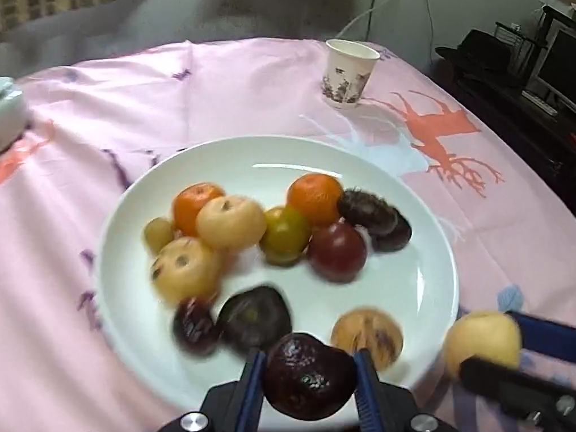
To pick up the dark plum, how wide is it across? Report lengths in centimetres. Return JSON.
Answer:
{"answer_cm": 3.1}
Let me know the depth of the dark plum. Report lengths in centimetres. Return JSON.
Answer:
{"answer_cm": 10.7}
